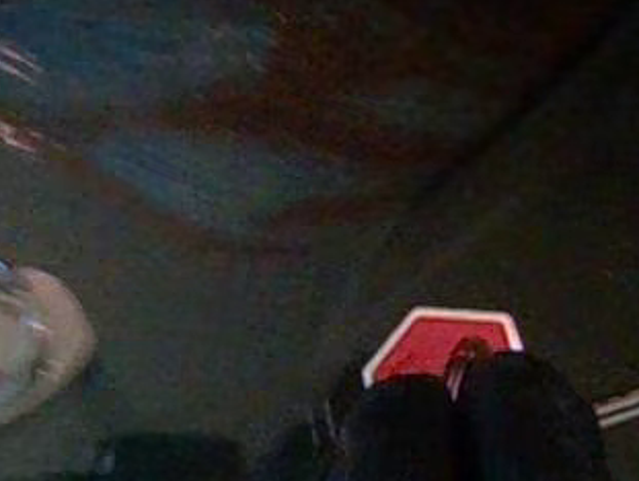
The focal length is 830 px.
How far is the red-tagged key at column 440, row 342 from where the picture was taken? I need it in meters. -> Roughly 0.124 m.
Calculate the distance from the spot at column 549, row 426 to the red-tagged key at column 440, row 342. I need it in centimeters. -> That's roughly 5.1 cm.
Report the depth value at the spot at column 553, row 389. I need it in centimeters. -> Maybe 8.0 cm.
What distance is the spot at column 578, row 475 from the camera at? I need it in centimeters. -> Roughly 6.7 cm from the viewpoint.
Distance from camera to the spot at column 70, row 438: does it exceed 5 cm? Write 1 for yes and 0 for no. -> 1
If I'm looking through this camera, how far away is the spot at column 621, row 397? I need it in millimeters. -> Roughly 146 mm from the viewpoint.
